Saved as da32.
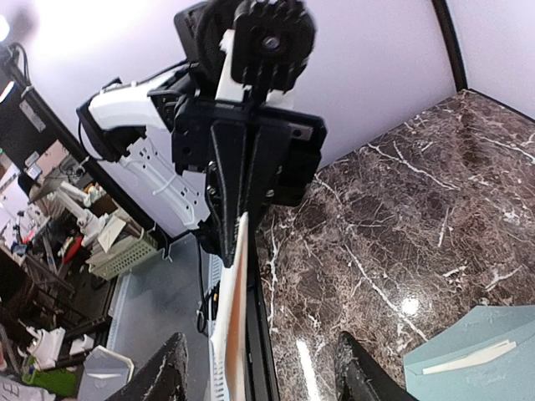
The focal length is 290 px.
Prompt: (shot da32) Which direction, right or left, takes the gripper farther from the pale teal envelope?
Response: left

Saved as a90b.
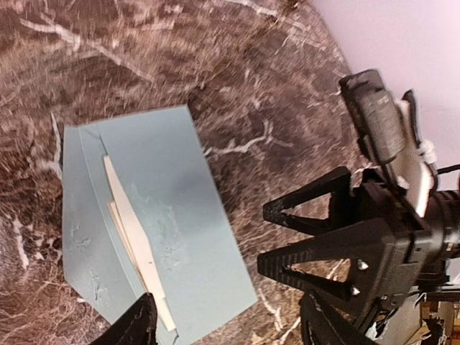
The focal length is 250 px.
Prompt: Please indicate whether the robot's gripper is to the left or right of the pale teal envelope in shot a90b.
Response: right

